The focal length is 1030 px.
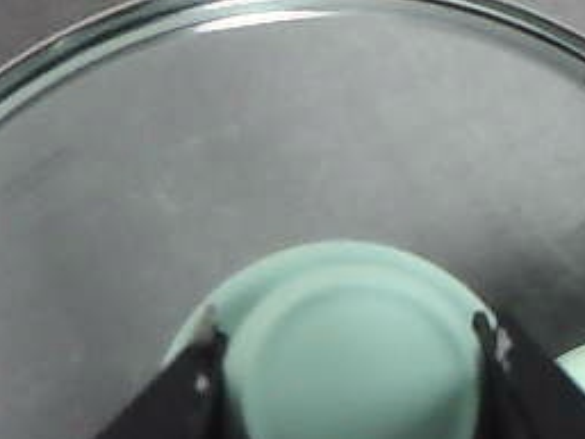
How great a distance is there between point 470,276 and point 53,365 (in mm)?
177

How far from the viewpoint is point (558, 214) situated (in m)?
0.449

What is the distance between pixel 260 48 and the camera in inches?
18.95

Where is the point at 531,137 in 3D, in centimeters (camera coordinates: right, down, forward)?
(10.8, -3.7, 46.3)

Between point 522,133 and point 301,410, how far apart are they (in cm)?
37.6

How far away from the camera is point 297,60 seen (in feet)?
1.577

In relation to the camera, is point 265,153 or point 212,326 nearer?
point 212,326

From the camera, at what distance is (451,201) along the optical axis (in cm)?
45.6

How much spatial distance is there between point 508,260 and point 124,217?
6.61 inches

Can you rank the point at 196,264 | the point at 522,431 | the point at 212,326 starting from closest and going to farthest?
the point at 522,431 → the point at 212,326 → the point at 196,264

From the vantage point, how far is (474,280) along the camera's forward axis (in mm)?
445

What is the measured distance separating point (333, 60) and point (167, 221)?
0.108 meters

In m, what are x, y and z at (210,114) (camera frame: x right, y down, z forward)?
(-0.037, -0.048, 0.471)

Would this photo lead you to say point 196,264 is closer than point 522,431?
No

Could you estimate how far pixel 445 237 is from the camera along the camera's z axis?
1.484 ft

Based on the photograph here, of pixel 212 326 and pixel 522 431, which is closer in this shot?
pixel 522 431

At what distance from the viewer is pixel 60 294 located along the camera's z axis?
44.8 cm

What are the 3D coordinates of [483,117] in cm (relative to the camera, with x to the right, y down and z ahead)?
(8.8, -4.7, 46.7)

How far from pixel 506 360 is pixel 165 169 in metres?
0.365

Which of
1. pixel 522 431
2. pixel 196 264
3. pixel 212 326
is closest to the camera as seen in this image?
pixel 522 431

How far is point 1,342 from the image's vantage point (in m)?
0.440

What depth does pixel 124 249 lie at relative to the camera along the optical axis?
0.454 metres

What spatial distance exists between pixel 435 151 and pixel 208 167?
10.2 cm
